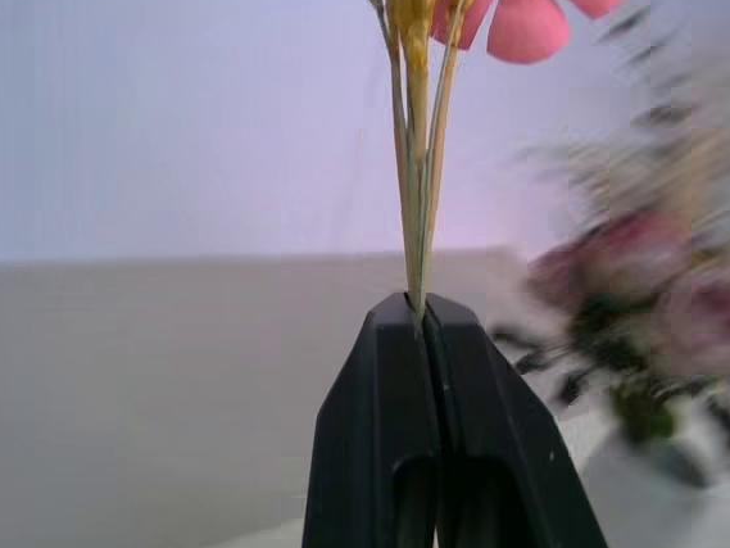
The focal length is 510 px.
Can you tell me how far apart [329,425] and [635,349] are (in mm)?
204

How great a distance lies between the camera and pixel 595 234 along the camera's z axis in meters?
0.22

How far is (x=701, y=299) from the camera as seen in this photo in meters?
0.20

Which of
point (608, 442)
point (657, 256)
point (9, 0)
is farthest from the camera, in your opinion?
point (9, 0)

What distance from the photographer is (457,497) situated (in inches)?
2.58

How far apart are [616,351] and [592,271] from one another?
0.04 metres

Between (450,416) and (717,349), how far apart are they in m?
0.18

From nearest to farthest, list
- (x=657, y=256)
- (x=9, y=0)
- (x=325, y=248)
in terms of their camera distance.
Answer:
(x=657, y=256) → (x=9, y=0) → (x=325, y=248)

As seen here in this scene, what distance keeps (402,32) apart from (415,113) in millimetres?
16

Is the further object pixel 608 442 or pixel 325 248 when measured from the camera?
pixel 325 248

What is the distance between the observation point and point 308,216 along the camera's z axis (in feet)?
2.42

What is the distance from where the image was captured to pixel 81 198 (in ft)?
1.81

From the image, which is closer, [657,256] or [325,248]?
[657,256]

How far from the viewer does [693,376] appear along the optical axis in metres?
0.21

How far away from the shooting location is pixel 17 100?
1.571 feet

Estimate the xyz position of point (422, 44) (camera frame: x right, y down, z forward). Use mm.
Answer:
(11, -42, 92)

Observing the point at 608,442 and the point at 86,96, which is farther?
the point at 86,96

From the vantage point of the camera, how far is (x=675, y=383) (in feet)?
0.74

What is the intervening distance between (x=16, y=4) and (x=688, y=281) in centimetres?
56.2

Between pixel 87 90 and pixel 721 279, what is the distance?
21.88 inches

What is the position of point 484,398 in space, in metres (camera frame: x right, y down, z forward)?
(0.016, 0.016, 0.067)

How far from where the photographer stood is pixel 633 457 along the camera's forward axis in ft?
0.90

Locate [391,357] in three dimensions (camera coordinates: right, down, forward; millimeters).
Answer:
(4, 12, 73)
